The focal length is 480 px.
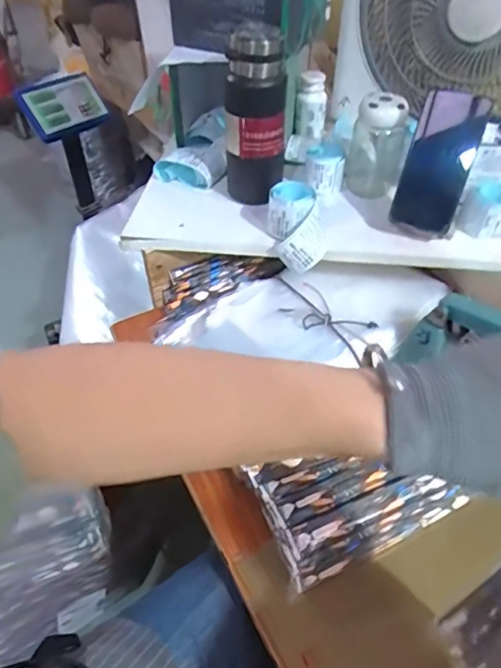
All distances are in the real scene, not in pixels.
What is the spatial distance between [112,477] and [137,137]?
1.67m

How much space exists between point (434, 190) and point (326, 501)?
39.8cm

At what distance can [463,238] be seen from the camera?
0.64 meters

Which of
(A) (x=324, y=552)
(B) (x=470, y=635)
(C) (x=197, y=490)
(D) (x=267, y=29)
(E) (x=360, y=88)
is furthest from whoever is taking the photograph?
(E) (x=360, y=88)

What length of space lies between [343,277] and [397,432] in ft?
1.57

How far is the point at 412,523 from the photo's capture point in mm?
482

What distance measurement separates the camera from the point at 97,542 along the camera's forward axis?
0.66m

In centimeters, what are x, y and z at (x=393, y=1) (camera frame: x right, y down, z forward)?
(20.6, -48.0, 69.7)

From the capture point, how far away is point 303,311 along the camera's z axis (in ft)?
2.10

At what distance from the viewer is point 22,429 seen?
0.761ft

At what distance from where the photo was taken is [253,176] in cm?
68.2

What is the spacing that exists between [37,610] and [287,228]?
655 mm

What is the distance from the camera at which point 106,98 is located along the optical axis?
1.38 meters

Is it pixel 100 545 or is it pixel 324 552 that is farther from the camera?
pixel 100 545

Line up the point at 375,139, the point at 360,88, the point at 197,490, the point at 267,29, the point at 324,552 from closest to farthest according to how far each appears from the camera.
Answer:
the point at 324,552 < the point at 197,490 < the point at 267,29 < the point at 375,139 < the point at 360,88

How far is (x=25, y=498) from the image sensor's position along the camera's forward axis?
0.774 feet

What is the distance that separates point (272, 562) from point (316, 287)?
0.36 meters

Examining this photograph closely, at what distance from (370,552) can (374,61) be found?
0.70m

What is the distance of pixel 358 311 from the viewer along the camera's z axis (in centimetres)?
68.5

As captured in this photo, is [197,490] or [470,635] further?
[197,490]

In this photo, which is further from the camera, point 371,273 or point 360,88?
point 360,88

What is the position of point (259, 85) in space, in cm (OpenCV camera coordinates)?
(1.1, -30.8, 60.0)

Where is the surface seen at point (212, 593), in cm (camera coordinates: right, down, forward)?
(-3.9, 26.2, 48.6)
